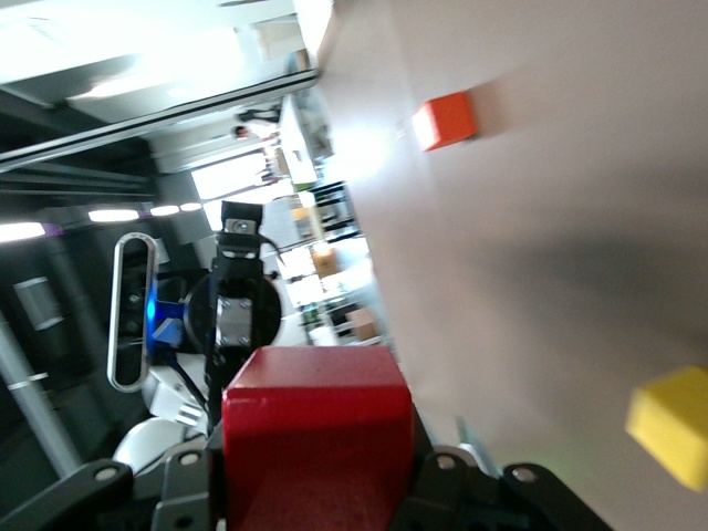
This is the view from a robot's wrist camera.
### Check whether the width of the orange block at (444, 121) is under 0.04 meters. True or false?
false

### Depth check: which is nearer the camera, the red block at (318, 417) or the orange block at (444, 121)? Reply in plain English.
The red block, by the look of it.

